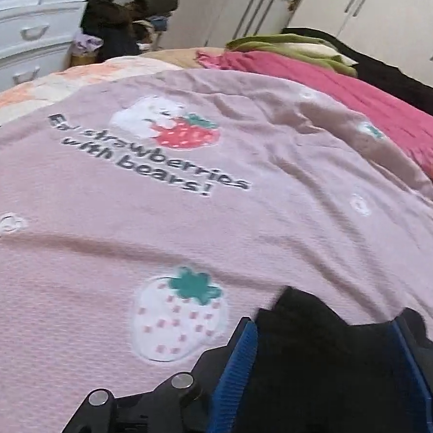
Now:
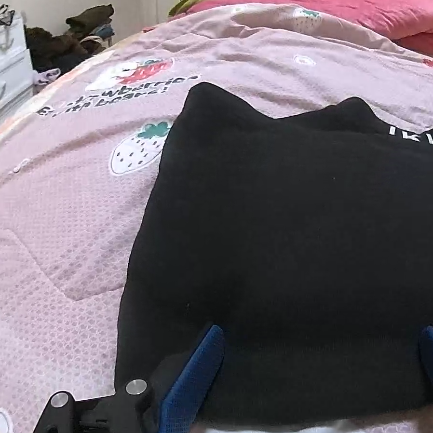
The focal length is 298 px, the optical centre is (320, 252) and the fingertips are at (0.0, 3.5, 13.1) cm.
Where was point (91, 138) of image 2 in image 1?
[105, 250]
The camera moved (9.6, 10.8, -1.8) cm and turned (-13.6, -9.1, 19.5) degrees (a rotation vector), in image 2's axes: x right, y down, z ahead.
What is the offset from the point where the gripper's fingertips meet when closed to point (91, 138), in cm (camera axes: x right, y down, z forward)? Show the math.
Same point in image 1: (105, 250)
Lens distortion: too large to triangulate
Estimated depth: about 20.3 cm
Right of the camera: about -21.5 cm
Down from the camera: about -10.8 cm
From the fingertips = (right, down, depth) - fingertips = (-21.5, -10.8, 20.3) - (0.0, 3.5, 13.1) = (-21.5, -14.3, 7.2) cm
Between the fingers? no
